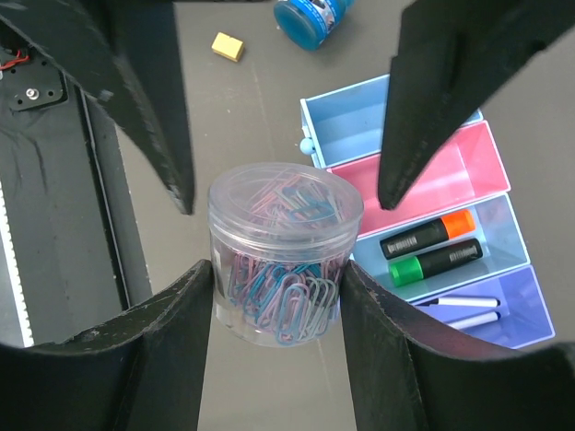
which nearer the point at [26, 261] or the point at [411, 353]: the point at [411, 353]
viewer distance to the point at [99, 418]: 6 cm
the point at [521, 136] depth from viewpoint: 42 cm
